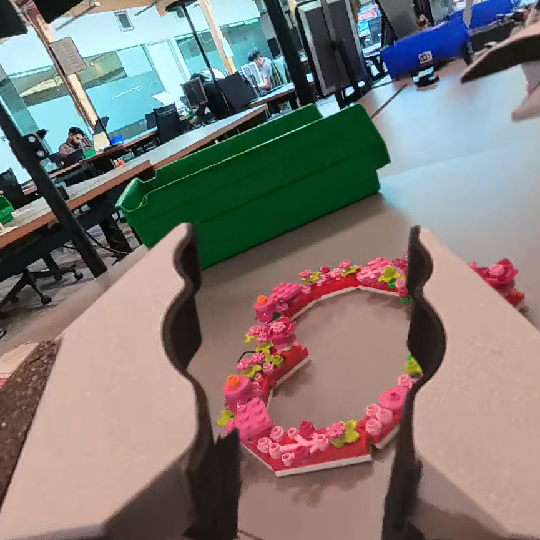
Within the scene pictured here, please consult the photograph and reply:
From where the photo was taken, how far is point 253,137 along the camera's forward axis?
73.0cm

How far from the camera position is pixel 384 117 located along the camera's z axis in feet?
3.671

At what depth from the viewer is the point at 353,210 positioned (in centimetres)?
55.8

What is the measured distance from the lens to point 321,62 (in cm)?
179.6

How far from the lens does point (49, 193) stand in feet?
2.312

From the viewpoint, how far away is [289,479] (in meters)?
0.236

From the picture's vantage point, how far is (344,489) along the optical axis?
0.218m

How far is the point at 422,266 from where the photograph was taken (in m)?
0.115

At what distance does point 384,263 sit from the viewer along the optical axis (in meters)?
0.358
